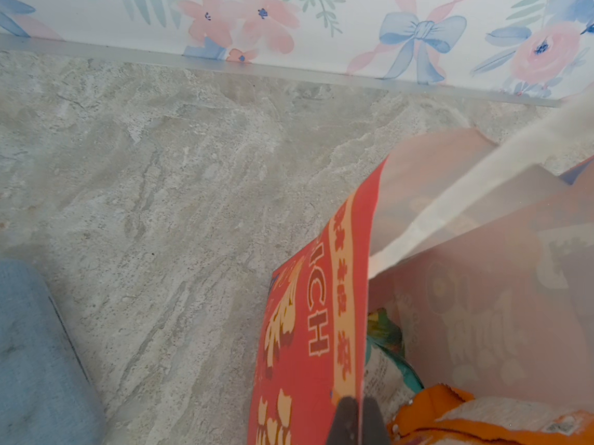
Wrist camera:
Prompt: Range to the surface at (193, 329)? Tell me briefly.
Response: In this image, the depth of the surface at (193, 329) is roughly 342 millimeters.

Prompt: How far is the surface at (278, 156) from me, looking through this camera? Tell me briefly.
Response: The surface at (278, 156) appears at a camera distance of 440 millimeters.

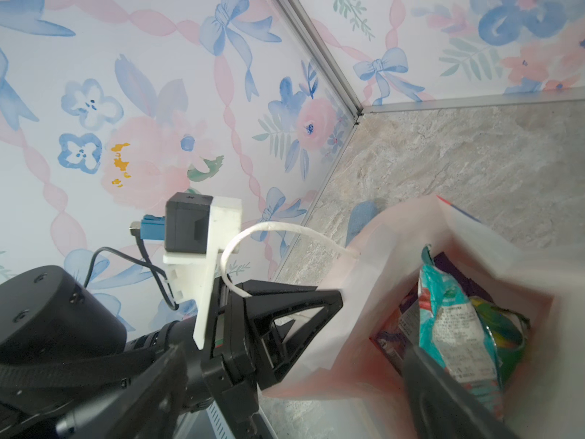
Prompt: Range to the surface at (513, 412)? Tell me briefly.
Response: In this image, the depth of the surface at (513, 412) is roughly 239 millimeters.

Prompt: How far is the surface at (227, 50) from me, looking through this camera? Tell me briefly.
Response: The surface at (227, 50) appears at a camera distance of 510 millimeters.

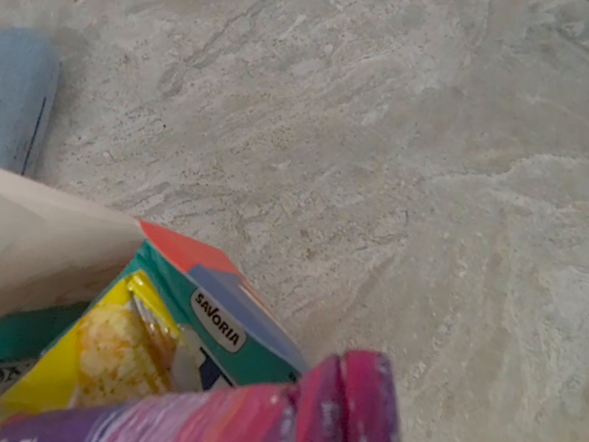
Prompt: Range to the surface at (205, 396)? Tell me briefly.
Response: In this image, the depth of the surface at (205, 396) is roughly 96 millimeters.

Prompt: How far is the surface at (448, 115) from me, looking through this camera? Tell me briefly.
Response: The surface at (448, 115) appears at a camera distance of 416 millimeters.

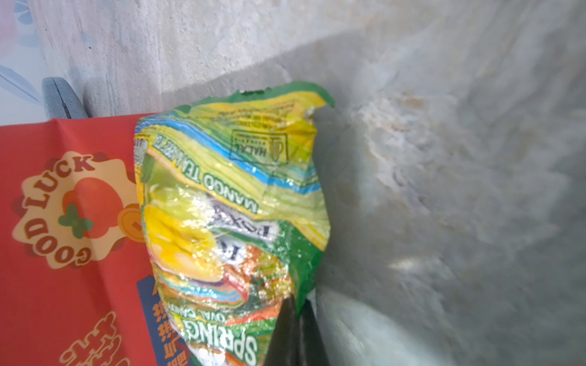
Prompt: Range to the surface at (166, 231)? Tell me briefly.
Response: In this image, the depth of the surface at (166, 231) is roughly 100 millimeters.

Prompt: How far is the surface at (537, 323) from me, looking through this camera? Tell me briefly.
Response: The surface at (537, 323) appears at a camera distance of 62 millimeters.

